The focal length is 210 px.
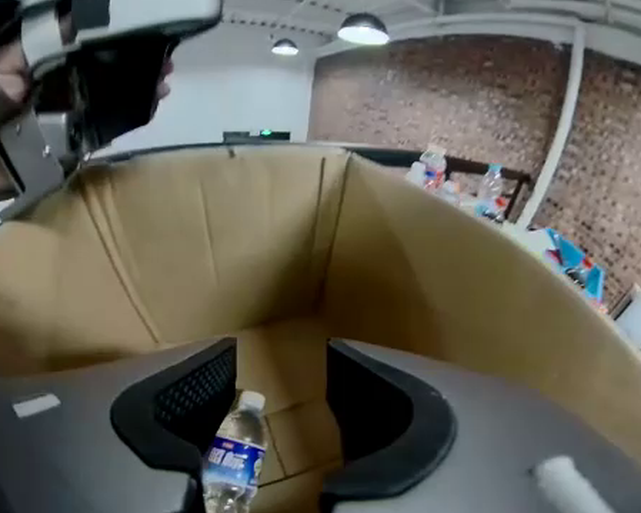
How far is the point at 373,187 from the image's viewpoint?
0.225 metres

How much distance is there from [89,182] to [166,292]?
0.163 meters

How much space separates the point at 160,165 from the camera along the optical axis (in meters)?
0.160

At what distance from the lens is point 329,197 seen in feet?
0.869

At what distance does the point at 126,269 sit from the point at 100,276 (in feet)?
0.110

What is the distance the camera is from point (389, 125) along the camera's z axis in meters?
3.191

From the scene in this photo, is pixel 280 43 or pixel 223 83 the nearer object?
pixel 280 43

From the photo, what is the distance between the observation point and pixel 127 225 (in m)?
0.171

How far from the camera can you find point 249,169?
0.205 m

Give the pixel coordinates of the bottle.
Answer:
[226, 476]

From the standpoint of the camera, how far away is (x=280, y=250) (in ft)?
0.918

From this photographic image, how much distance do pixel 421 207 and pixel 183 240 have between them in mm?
247

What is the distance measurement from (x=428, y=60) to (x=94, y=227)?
3761 millimetres

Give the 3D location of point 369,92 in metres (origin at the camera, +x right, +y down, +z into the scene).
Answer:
(0.999, -2.932, 3.314)

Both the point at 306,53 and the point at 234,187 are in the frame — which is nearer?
the point at 234,187

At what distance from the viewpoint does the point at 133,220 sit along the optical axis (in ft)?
0.563

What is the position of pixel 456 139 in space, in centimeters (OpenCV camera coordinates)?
(175.8, -140.0, 233.5)
